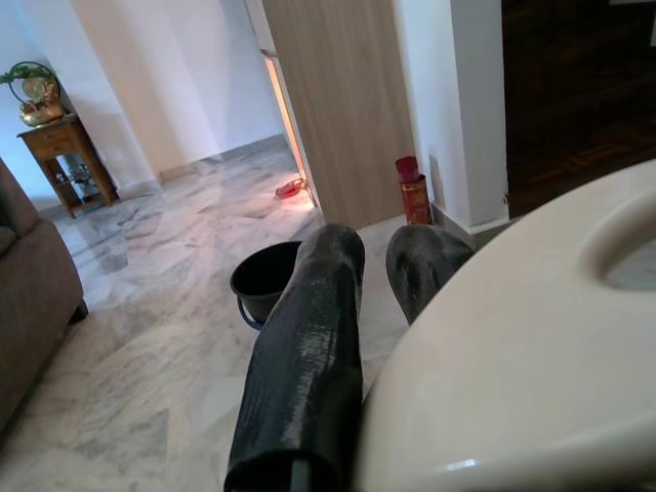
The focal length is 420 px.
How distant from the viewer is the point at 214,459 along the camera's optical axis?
100.2 cm

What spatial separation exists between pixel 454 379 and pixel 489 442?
0.012 m

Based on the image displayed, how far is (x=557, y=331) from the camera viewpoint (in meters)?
0.063

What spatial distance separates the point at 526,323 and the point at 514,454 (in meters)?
0.020

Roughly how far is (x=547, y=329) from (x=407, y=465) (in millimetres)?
32

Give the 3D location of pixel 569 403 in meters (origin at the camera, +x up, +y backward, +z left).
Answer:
(-0.021, -0.054, -0.032)

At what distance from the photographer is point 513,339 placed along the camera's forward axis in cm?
6.7

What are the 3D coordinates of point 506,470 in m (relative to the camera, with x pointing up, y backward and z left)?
(-0.032, -0.057, -0.024)

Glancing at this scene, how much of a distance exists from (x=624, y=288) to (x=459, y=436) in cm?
3.4

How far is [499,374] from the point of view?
2.50 inches

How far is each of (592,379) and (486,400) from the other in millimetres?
15

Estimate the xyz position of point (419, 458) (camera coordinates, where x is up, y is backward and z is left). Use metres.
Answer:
(-0.035, -0.066, -0.015)

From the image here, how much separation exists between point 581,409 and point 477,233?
139.9 cm

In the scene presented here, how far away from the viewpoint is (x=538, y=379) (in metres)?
0.059

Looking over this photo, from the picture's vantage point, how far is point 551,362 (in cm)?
6.0

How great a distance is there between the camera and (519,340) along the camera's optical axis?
66mm

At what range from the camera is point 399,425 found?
74 mm

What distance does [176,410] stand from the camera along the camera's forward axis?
1.160 meters
